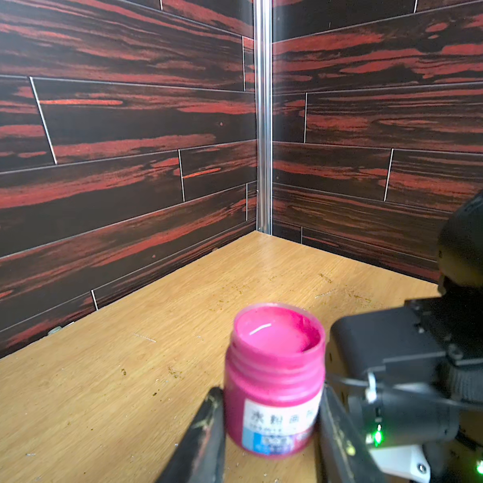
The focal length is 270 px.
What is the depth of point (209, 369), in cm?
39.9
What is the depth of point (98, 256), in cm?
50.5
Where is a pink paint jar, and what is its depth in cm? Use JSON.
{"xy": [275, 363], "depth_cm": 7.1}
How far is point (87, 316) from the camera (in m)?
0.50
